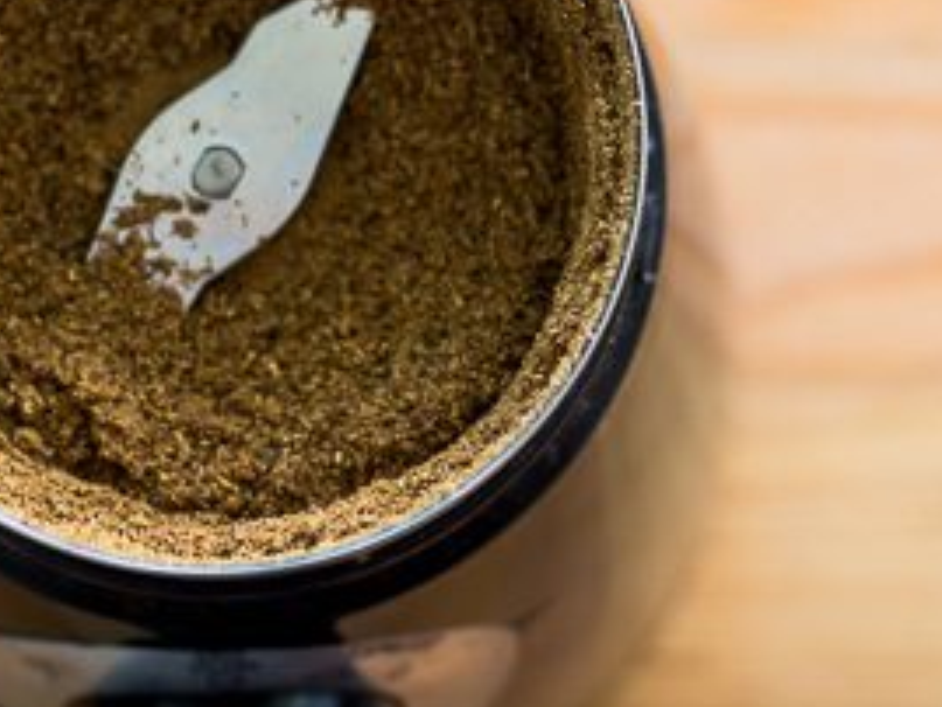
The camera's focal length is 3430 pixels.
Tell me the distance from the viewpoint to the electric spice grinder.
32.2 centimetres

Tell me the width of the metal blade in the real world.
1.5 centimetres

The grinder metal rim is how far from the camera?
29.5 centimetres

